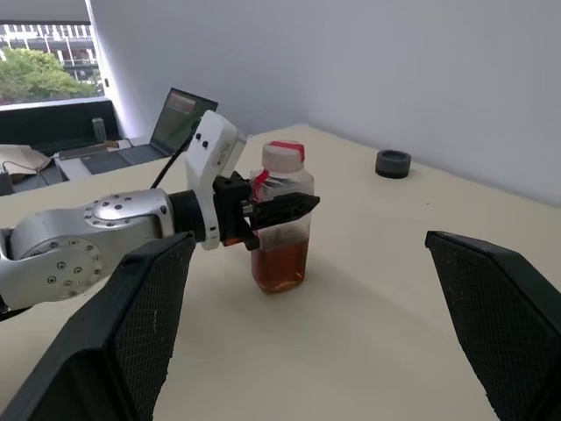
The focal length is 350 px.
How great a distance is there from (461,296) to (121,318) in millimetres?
76

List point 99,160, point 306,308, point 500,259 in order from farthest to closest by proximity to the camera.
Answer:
point 99,160 → point 306,308 → point 500,259

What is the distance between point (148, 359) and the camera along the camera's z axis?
68 millimetres

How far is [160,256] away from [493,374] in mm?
76

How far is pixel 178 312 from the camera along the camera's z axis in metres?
0.087

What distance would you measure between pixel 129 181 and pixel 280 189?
0.415m

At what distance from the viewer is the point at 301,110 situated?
33.35 inches

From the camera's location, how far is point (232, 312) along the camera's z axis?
34.7 cm

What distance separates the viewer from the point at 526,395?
0.209ft

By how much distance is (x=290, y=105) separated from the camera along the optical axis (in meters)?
0.863

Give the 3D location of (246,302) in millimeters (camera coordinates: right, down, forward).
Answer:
(-34, 95, 361)

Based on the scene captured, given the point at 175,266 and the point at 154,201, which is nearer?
the point at 175,266

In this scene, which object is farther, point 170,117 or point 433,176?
point 170,117

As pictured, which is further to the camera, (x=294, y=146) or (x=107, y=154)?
(x=107, y=154)

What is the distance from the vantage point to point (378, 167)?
638 mm

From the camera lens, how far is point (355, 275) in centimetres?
39.3

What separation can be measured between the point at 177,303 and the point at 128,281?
20 mm

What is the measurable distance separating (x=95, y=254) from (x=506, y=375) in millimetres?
245

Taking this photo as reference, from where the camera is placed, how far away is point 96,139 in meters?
1.261

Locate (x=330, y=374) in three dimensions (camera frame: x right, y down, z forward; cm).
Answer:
(4.2, 13.7, 29.0)

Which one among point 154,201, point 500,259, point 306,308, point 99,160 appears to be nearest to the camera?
point 500,259

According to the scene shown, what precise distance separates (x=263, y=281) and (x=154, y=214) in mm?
143

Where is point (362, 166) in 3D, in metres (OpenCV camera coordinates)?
(0.161, -0.086, 0.675)
